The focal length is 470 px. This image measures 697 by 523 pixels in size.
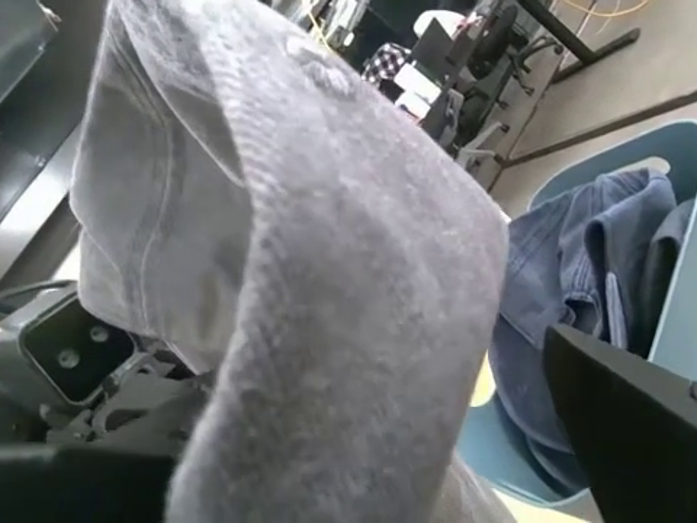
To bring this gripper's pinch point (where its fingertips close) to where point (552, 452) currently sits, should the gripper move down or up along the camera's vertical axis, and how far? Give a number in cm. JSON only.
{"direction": "down", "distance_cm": 13.5}

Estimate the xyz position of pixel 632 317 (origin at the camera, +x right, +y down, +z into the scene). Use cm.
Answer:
(16.5, 3.3, 25.8)

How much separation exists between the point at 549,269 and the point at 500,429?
0.141 m

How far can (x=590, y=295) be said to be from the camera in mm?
329

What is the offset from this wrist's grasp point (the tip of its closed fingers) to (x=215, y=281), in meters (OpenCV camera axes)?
(-0.050, -0.015, 0.000)

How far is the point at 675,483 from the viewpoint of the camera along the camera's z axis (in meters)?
0.061

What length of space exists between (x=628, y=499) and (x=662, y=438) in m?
0.016

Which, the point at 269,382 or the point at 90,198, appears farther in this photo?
the point at 90,198

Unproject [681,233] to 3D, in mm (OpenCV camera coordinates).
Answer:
(190, -16, 250)

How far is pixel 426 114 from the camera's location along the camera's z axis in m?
2.703

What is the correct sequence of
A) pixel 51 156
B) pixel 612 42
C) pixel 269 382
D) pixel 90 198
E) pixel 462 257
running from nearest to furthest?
pixel 269 382 → pixel 462 257 → pixel 90 198 → pixel 612 42 → pixel 51 156

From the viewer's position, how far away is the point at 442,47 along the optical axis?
290.5 centimetres

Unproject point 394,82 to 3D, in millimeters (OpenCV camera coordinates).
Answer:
(275, -1054, 2754)

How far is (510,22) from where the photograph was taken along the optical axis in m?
3.527

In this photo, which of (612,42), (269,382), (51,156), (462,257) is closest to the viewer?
(269,382)

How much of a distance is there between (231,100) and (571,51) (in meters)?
3.730

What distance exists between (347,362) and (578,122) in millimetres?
3151

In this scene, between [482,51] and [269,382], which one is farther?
[482,51]

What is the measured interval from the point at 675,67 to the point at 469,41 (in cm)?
124.0

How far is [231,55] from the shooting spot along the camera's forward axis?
68 mm

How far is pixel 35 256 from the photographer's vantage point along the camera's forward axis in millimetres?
3482

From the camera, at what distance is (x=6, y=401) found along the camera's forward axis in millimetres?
253

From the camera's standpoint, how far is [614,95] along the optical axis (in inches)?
100.37

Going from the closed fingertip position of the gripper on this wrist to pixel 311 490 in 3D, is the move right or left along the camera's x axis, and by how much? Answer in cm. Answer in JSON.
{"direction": "left", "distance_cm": 2.5}

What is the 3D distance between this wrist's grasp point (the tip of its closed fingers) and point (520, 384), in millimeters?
311
